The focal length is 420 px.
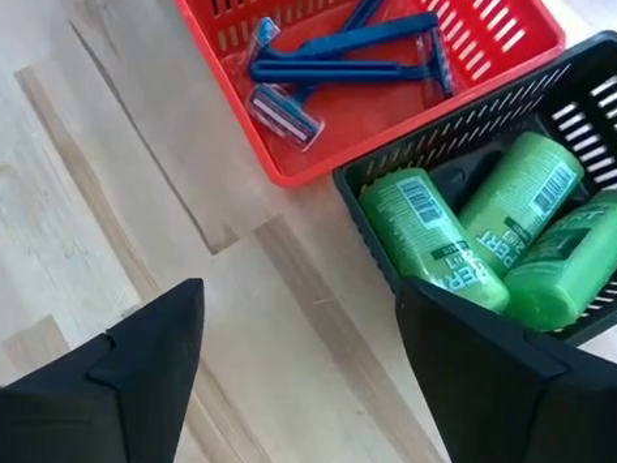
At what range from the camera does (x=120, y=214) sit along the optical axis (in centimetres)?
22.4

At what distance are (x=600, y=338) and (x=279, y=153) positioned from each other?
7.74 inches

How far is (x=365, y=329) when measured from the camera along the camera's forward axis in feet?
0.738

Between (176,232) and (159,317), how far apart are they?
0.153m

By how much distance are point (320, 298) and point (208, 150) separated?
0.336ft

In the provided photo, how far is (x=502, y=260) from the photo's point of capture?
8.40 inches

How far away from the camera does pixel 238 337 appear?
21.8cm

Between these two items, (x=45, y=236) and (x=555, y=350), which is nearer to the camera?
(x=555, y=350)

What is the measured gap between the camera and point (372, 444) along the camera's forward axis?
214 millimetres

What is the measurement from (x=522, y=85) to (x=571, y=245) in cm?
7.7

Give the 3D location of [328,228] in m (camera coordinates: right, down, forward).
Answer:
(0.010, -0.001, 0.233)

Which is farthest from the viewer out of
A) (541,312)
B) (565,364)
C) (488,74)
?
(488,74)

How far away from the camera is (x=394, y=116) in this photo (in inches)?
9.60

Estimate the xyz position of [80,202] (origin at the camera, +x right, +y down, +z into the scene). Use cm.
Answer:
(-12.5, -1.6, 22.3)

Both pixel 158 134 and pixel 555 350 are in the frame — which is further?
pixel 158 134

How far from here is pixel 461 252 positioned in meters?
0.200

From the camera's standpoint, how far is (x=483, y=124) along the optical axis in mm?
229

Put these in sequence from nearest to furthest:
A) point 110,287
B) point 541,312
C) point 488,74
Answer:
point 541,312 → point 110,287 → point 488,74

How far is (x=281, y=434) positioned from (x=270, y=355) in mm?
39

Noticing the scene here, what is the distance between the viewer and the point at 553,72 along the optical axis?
0.693ft

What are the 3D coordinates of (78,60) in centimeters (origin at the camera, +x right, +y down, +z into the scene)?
(-13.5, -10.1, 23.8)

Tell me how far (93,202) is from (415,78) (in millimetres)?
193
